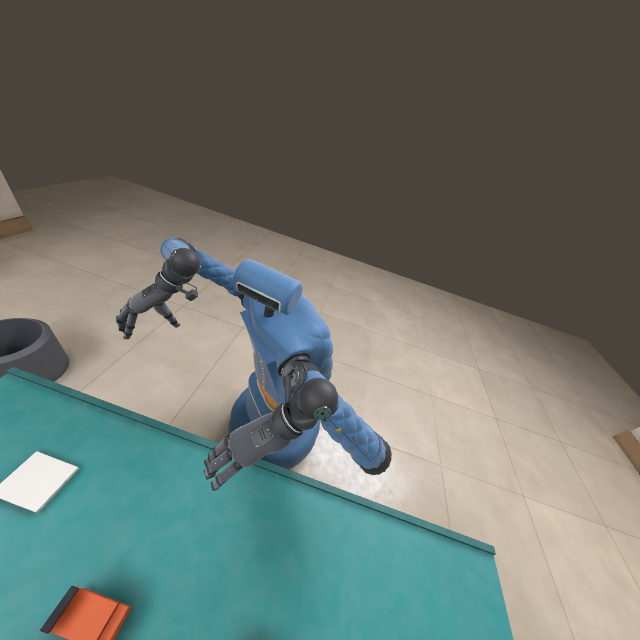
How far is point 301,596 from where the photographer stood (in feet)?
1.922

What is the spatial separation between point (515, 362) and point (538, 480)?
144.5 centimetres

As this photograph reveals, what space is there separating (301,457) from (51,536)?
106.3 cm

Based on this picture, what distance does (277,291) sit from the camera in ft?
2.436

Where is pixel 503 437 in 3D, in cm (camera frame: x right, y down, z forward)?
(153.2, 98.1, 207.6)

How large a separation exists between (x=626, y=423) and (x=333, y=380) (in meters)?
3.191

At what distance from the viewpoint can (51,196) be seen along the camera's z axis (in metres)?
3.131

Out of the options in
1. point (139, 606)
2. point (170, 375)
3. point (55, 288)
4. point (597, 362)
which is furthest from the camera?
point (597, 362)

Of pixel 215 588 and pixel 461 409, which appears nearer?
pixel 215 588

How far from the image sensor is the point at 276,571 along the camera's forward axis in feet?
1.989

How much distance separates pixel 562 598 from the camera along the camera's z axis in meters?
1.363

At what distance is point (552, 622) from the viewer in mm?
1278

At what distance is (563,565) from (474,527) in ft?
1.797

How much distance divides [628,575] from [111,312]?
3991 millimetres

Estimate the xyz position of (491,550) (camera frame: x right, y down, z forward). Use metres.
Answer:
(0.512, 0.688, 0.742)

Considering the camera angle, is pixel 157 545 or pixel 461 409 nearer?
pixel 157 545

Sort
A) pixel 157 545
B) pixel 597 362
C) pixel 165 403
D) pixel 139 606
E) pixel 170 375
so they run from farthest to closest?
pixel 597 362
pixel 170 375
pixel 165 403
pixel 157 545
pixel 139 606

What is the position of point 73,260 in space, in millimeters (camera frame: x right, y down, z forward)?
(-2358, -569, 2378)

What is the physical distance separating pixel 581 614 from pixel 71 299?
3.917m

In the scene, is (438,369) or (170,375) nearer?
(170,375)

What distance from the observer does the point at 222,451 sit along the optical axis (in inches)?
18.04

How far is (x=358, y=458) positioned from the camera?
51.5 cm

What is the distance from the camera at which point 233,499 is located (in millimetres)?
689
